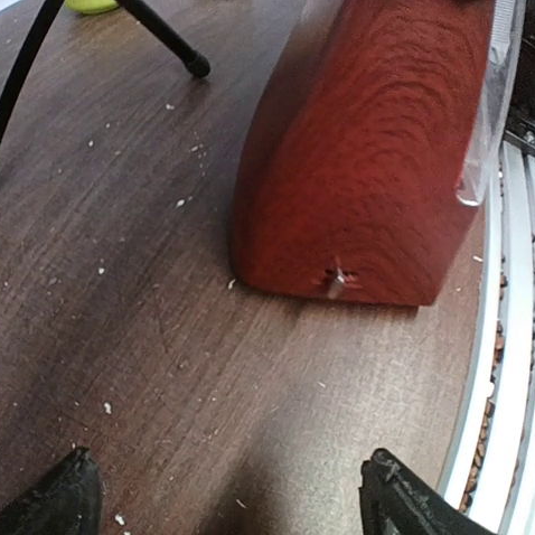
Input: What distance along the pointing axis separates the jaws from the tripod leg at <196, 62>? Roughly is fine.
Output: Around 25 cm.
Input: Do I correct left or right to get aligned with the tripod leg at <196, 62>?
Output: Left.
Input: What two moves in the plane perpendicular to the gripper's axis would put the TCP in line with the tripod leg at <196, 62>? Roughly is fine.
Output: 3 cm to the left; 13 cm up.
